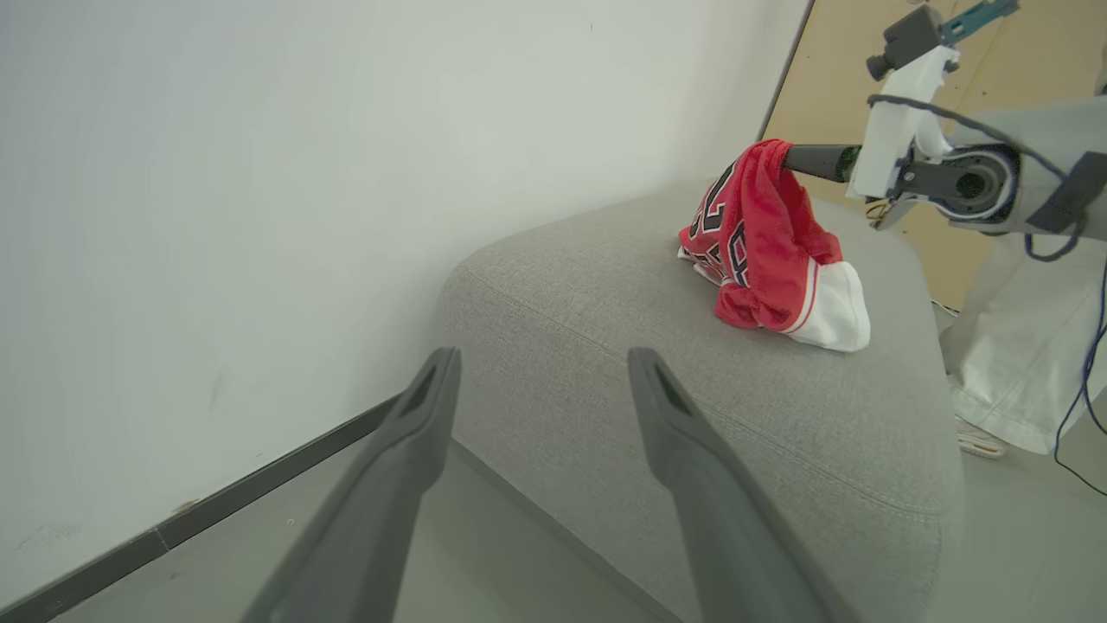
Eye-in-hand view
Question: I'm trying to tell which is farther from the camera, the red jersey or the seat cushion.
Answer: The seat cushion

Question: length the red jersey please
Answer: 6.5 inches

